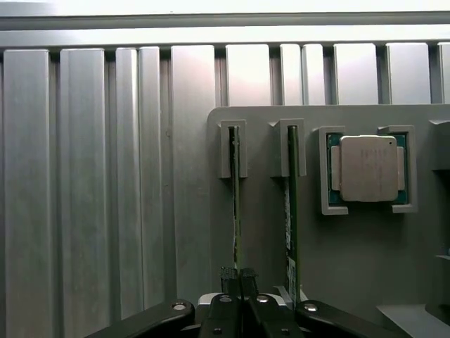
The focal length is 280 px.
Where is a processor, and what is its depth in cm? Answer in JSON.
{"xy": [367, 168], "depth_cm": 17.7}
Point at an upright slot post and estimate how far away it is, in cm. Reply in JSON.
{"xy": [232, 149], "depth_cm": 16.7}
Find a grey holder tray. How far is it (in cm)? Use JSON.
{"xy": [351, 275], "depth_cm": 18.9}
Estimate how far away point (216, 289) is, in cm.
19.0
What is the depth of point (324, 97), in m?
0.20
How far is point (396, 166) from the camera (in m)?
0.18
